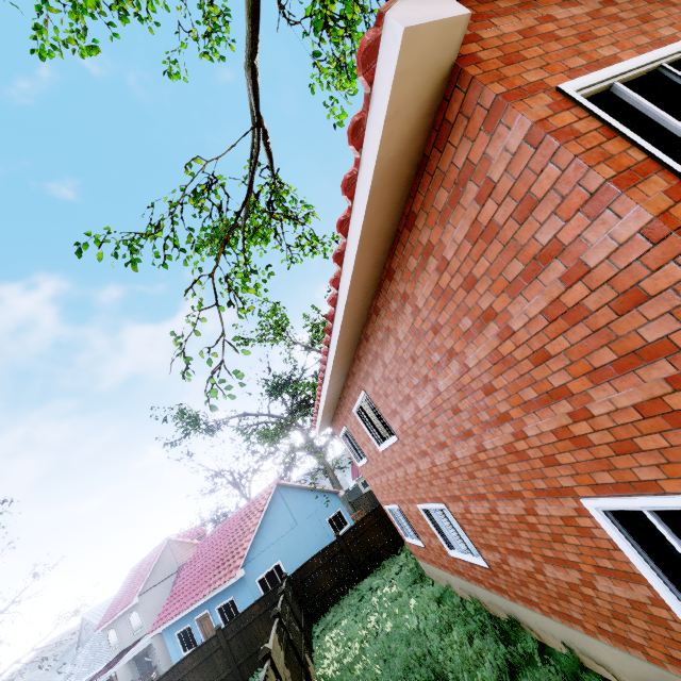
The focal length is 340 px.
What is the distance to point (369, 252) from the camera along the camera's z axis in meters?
4.26

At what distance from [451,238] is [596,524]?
11.4 feet

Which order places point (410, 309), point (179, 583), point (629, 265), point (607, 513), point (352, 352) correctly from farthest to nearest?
point (179, 583) > point (352, 352) > point (410, 309) > point (607, 513) > point (629, 265)

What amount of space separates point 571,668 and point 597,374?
5.77 meters

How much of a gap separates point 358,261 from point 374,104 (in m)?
1.79

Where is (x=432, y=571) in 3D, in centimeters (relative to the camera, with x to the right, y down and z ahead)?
(305, 766, 1127)

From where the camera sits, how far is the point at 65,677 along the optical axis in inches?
1654

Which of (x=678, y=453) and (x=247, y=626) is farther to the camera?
(x=247, y=626)

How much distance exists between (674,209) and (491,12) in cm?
247

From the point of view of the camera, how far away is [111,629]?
102 feet

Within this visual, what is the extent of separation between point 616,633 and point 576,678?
187cm

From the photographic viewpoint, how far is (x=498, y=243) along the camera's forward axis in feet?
10.1

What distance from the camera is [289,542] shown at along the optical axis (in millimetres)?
21484

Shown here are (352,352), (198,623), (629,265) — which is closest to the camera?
(629,265)

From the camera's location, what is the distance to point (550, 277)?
2799 millimetres

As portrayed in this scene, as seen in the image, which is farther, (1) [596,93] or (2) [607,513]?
(2) [607,513]

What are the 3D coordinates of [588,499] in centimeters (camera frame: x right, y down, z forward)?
(263, 168, 360)

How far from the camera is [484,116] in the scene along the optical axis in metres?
2.63

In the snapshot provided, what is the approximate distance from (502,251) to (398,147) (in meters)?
1.32

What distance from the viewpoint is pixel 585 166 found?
2.23 meters

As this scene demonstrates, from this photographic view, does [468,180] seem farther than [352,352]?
No

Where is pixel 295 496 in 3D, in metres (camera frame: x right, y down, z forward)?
(-3.20, 11.04, 24.11)

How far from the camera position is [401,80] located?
2471mm
